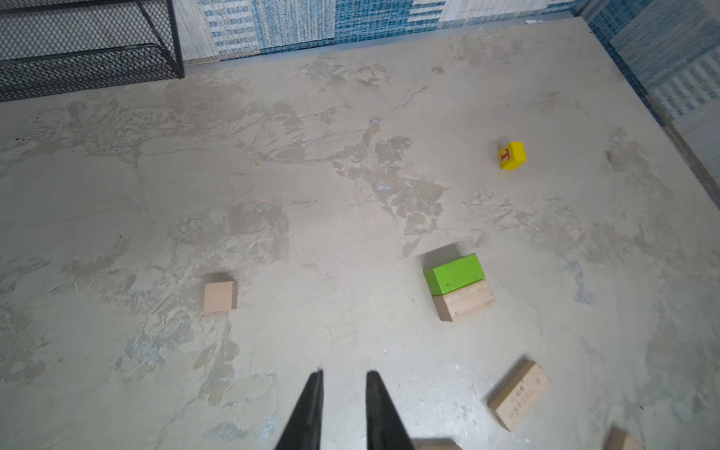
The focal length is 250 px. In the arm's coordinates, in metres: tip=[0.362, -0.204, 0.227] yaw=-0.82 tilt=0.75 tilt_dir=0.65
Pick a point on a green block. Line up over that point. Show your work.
Green block: pixel (461, 272)
Spot straight below the gripper: (327, 317)
Error right in the image ≈ 0.160 m
Error up in the image ≈ 0.047 m
Image right, in the arm's axes = (cos(yaw), sin(yaw)) = (cos(-0.82), sin(-0.82)) = (0.682, -0.731)
Image up, in the arm's axes = (-sin(yaw), cos(yaw)) = (0.731, 0.682)
Move = error right · image right + error up · image up = 0.160 · (0.682, -0.731) + 0.047 · (0.731, 0.682) = (0.143, -0.085) m
Goal = tip + move = (0.362, -0.204) + (0.143, -0.085) = (0.505, -0.289) m
Distance to move = √(0.143² + (-0.085)²) = 0.166 m
Lined up before the move (within 0.02 m)? 0.166 ≥ 0.02, so no
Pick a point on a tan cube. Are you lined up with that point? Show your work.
Tan cube: pixel (218, 291)
Spot straight below the gripper: (327, 317)
Error right in the image ≈ -0.120 m
Error up in the image ≈ 0.028 m
Image right, in the arm's axes = (cos(yaw), sin(yaw)) = (cos(-0.82), sin(-0.82)) = (0.682, -0.731)
Image up, in the arm's axes = (-sin(yaw), cos(yaw)) = (0.731, 0.682)
Move = error right · image right + error up · image up = -0.120 · (0.682, -0.731) + 0.028 · (0.731, 0.682) = (-0.061, 0.107) m
Goal = tip + move = (0.362, -0.204) + (-0.061, 0.107) = (0.301, -0.097) m
Distance to move = √((-0.061)² + 0.107²) = 0.123 m
Lined up (within 0.02 m)? 0.123 ≥ 0.02, so no
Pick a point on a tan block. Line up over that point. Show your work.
Tan block: pixel (511, 405)
Spot straight below the gripper: (327, 317)
Error right in the image ≈ 0.205 m
Error up in the image ≈ -0.088 m
Image right, in the arm's axes = (cos(yaw), sin(yaw)) = (cos(-0.82), sin(-0.82)) = (0.682, -0.731)
Image up, in the arm's axes = (-sin(yaw), cos(yaw)) = (0.731, 0.682)
Move = error right · image right + error up · image up = 0.205 · (0.682, -0.731) + (-0.088) · (0.731, 0.682) = (0.075, -0.210) m
Goal = tip + move = (0.362, -0.204) + (0.075, -0.210) = (0.437, -0.414) m
Distance to move = √(0.075² + (-0.210)²) = 0.223 m
Lined up before the move (within 0.02 m)? 0.223 ≥ 0.02, so no
